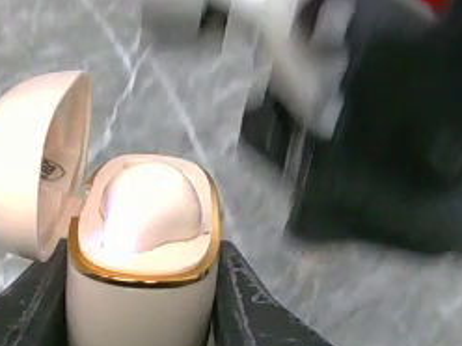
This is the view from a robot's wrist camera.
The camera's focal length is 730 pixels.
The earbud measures 15 millimeters across.
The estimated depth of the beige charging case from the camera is 98 millimeters.
